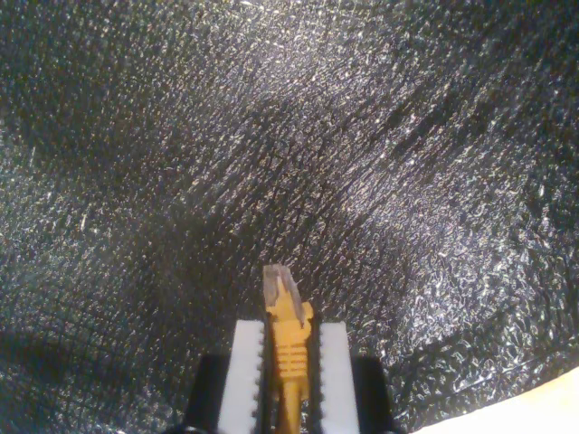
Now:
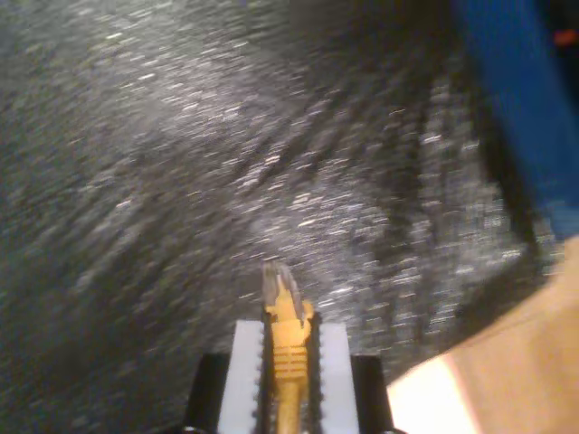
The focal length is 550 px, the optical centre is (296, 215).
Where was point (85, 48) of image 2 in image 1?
out of view
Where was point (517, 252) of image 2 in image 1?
out of view
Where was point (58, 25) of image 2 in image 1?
out of view
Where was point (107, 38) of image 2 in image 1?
out of view
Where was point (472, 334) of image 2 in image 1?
out of view
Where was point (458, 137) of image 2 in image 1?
out of view
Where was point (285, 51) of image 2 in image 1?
out of view
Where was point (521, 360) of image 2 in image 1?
out of view
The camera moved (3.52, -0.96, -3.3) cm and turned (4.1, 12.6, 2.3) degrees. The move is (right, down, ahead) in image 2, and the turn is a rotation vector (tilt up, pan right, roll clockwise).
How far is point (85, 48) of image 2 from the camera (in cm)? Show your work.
In image 1: out of view, so can't triangulate
Depth ~ 35.0 cm
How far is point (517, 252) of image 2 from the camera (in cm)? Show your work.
In image 1: out of view, so can't triangulate
Depth ~ 38.9 cm
